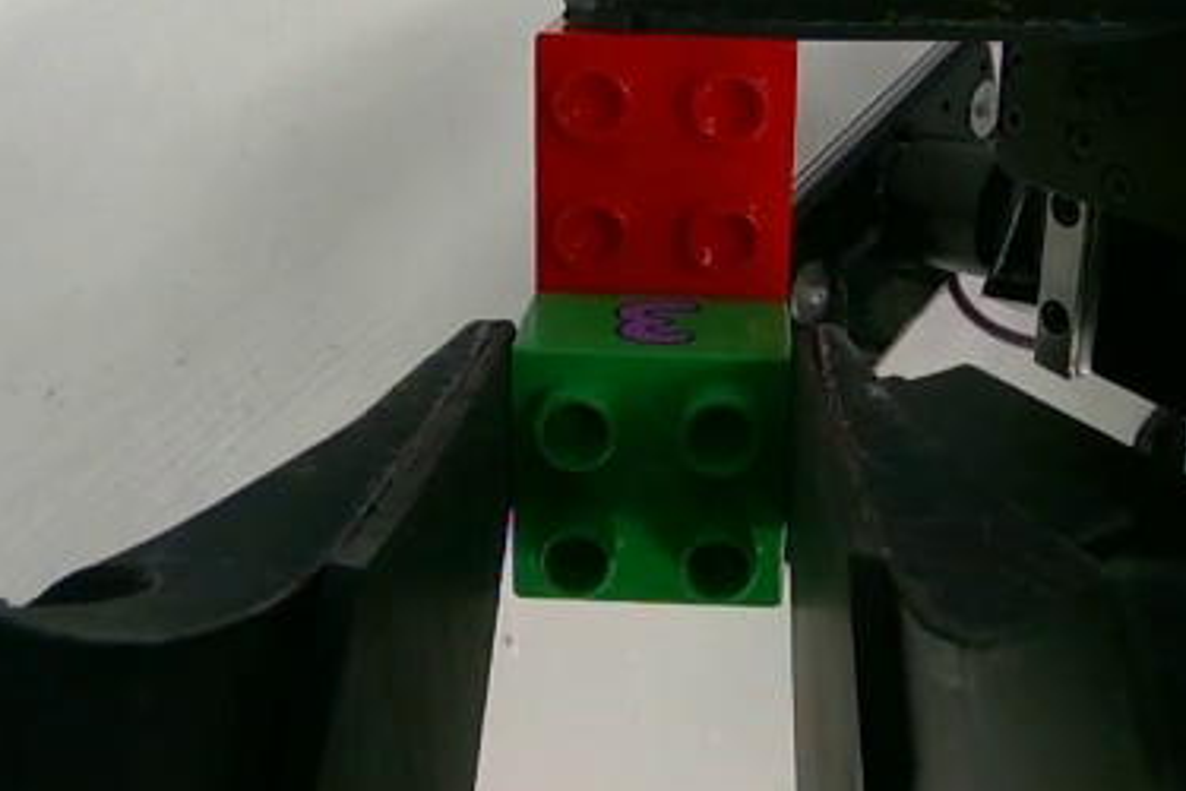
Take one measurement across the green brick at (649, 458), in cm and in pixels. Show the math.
True size ≈ 3.3 cm
Edges: (644, 598), (655, 301)
Size in pixels = √((655 − 644)² + (598 − 301)²) = 297 px
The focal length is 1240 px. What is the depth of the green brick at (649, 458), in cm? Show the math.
Depth = focal length × true size / size in pixels = 1240 × 3.3 / 297 = 13.8 cm
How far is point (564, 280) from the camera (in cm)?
14.8
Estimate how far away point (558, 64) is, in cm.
14.4
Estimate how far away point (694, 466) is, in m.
0.133
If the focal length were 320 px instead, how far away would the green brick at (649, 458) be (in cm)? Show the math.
Depth = focal length × true size / size in pixels = 320 × 3.3 / 297 = 3.6 cm
